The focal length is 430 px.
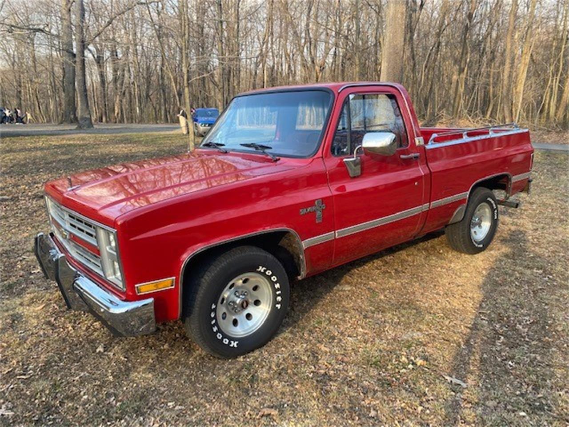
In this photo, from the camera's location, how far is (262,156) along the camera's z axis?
3650 millimetres

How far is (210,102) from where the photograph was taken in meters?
45.9

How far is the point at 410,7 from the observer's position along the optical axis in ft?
81.5

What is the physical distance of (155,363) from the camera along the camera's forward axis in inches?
125

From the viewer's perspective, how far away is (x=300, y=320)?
3.76 meters

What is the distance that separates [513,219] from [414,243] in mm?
2294

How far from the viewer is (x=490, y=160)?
5.00 metres

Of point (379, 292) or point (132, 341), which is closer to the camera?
point (132, 341)

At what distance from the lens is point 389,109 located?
421 centimetres

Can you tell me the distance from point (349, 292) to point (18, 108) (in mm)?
59892

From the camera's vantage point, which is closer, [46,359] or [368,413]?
[368,413]

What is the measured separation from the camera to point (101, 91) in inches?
1694

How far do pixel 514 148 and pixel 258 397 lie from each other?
450 cm

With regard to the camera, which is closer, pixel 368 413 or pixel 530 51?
pixel 368 413

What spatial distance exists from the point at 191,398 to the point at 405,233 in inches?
99.8

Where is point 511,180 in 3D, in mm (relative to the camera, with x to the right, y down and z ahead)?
(2877, -414, 5410)

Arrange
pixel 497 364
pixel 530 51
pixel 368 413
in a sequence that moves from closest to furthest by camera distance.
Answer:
pixel 368 413
pixel 497 364
pixel 530 51

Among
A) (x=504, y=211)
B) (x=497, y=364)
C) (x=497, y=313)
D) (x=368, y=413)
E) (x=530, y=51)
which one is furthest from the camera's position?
(x=530, y=51)

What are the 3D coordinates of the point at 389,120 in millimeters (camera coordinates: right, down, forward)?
(1030, -917, 4199)

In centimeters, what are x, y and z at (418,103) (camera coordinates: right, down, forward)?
(867, -714, 2770)

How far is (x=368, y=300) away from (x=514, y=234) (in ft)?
10.5

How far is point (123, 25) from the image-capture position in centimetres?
1739

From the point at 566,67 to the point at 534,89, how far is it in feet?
6.73
